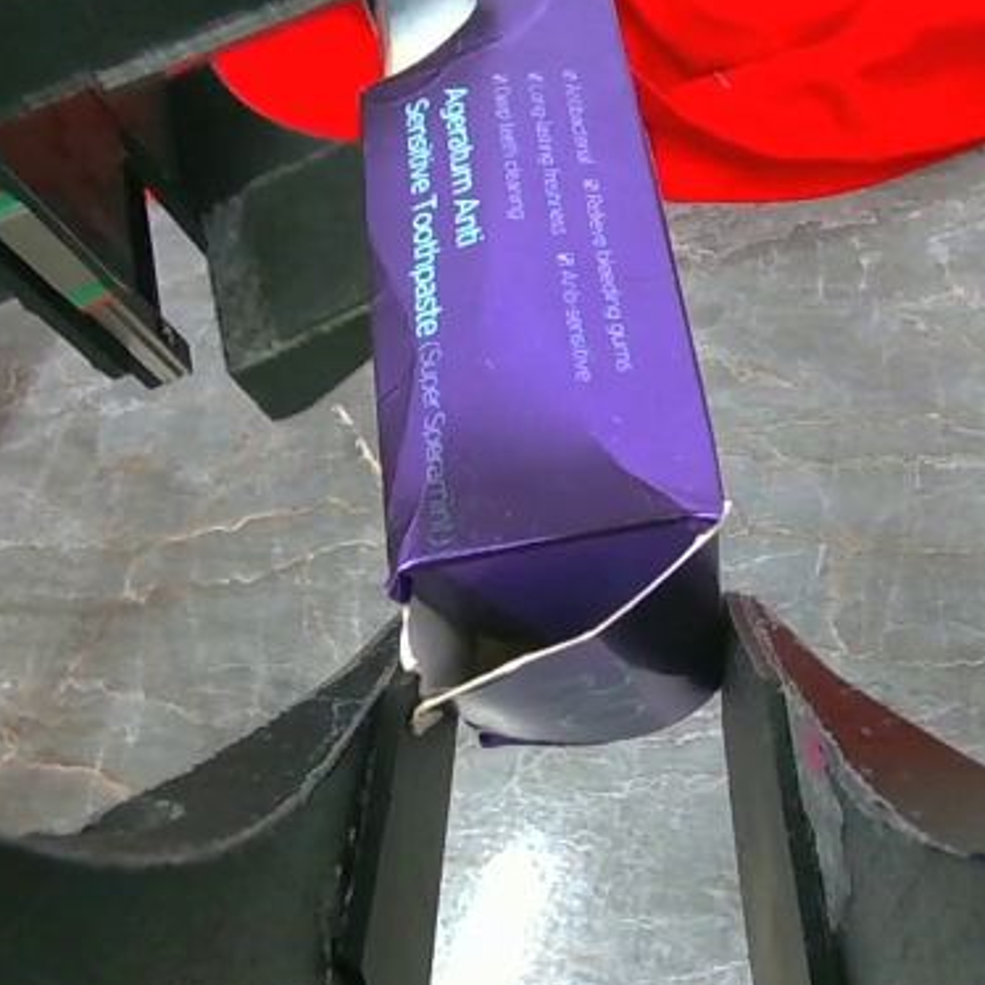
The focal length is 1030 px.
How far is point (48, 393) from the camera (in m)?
0.421
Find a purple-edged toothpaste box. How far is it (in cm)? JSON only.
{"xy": [546, 435], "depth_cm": 11.4}
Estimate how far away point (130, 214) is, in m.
0.194
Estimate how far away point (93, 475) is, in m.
0.399
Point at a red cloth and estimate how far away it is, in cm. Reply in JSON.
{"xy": [851, 11], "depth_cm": 38.1}
